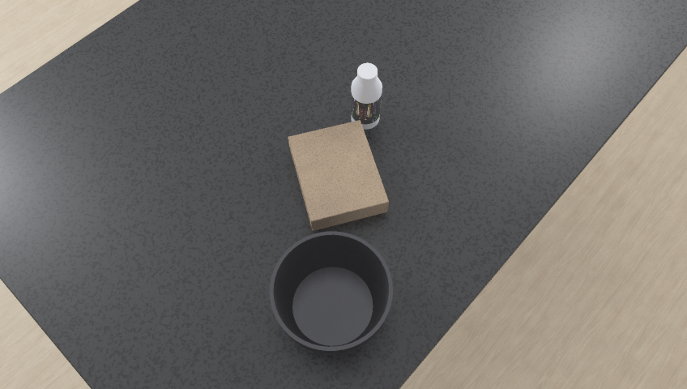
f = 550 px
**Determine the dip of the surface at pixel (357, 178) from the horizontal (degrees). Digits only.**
0

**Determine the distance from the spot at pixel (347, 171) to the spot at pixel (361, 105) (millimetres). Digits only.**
106

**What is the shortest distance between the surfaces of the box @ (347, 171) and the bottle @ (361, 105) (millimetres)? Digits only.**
7

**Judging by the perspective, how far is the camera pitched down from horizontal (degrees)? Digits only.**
63

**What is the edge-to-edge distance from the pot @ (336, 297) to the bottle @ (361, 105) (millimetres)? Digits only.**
221

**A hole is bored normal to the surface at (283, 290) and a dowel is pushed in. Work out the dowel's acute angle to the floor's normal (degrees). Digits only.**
75

